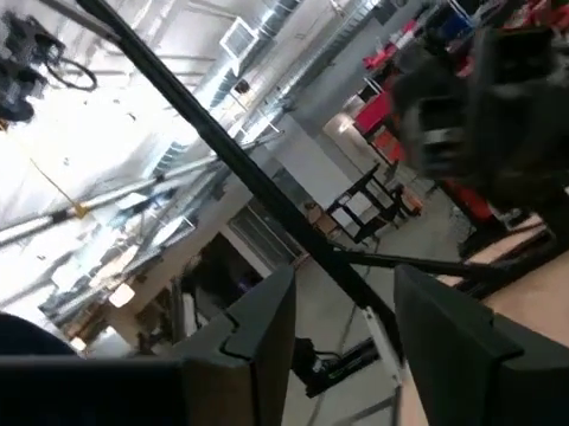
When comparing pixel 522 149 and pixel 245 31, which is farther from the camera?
pixel 245 31

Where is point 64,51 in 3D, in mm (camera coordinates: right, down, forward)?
(-1362, -1005, 2452)

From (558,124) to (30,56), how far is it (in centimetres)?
275.4

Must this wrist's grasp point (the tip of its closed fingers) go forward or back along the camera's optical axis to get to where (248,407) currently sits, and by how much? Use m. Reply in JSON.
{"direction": "back", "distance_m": 0.053}

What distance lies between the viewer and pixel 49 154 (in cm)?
330.1

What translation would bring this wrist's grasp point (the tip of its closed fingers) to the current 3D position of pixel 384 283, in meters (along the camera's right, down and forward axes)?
(0.932, 0.647, 3.462)

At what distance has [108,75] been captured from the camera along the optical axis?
315.0 centimetres

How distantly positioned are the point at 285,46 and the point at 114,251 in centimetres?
338.0

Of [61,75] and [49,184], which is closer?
[61,75]

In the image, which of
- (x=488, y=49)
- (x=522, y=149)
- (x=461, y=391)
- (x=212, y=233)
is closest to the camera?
(x=461, y=391)

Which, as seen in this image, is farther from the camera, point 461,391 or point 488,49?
point 488,49

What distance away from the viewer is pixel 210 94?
413.4cm

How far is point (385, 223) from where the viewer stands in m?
4.892

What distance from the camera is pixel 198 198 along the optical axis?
5248 mm

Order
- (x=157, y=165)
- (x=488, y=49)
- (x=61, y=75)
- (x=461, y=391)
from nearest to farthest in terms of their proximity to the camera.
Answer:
(x=461, y=391)
(x=488, y=49)
(x=61, y=75)
(x=157, y=165)

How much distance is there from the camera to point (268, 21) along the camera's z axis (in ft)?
12.690

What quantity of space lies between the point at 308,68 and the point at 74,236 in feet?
11.388

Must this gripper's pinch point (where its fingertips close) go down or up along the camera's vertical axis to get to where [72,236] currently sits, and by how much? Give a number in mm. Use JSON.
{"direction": "down", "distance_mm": 251}

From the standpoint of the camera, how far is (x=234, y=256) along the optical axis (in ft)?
16.727

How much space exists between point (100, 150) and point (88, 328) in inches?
100.09

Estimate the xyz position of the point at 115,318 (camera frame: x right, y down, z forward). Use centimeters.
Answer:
(-216.1, 136.4, 502.8)

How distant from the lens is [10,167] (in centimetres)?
311.4

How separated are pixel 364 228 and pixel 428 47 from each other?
4.548m

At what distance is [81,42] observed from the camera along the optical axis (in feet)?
9.028

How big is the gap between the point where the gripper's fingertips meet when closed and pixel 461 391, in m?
0.046

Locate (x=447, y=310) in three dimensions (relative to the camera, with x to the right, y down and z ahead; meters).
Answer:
(0.032, 0.019, 0.074)

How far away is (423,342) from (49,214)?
10.824 ft
